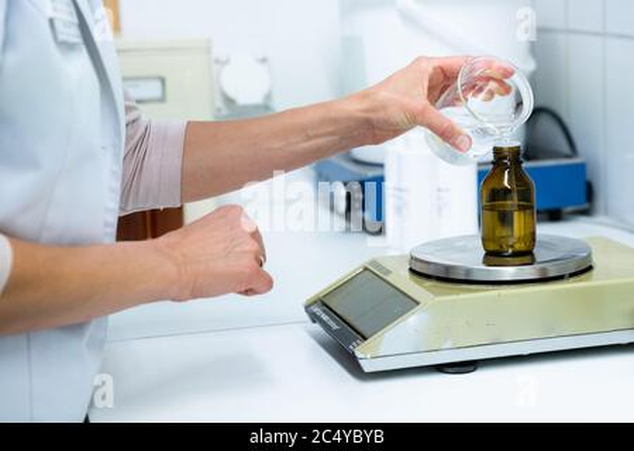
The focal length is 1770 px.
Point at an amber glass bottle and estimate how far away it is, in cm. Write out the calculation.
Location: (507, 206)
Edges: (506, 145), (509, 255)
Size in pixels = √((509 - 506)² + (255 - 145)²) = 110 px
True size ≈ 10.6 cm
Distance from the camera = focal length · true size / size in pixels = 1770 · 10.6 / 110 = 170.6 cm
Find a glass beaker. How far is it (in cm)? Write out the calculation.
Location: (483, 107)
Edges: (444, 159), (514, 66)
Size in pixels = √((514 - 444)² + (159 - 66)²) = 116 px
True size ≈ 11.8 cm
Distance from the camera = focal length · true size / size in pixels = 1770 · 11.8 / 116 = 180.1 cm
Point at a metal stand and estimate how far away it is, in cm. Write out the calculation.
Location: (500, 269)
Edges: (410, 262), (591, 260)
Size in pixels = √((591 - 410)² + (262 - 260)²) = 181 px
True size ≈ 17.3 cm
Distance from the camera = focal length · true size / size in pixels = 1770 · 17.3 / 181 = 169.2 cm
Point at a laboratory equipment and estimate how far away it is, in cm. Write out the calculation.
Location: (533, 167)
Edges: (319, 178), (586, 183)
Size in pixels = √((586 - 319)² + (183 - 178)²) = 267 px
True size ≈ 33.2 cm
Distance from the camera = focal length · true size / size in pixels = 1770 · 33.2 / 267 = 220.1 cm
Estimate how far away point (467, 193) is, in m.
1.923
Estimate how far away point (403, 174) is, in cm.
192.2
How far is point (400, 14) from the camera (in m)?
2.084
